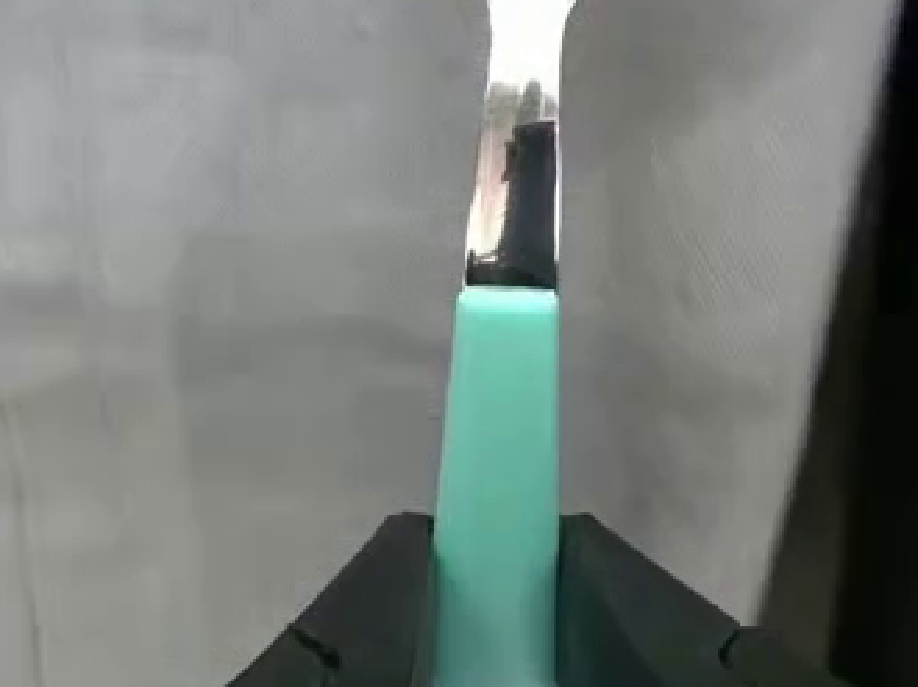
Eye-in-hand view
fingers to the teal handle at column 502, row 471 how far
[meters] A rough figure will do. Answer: 0.02 m
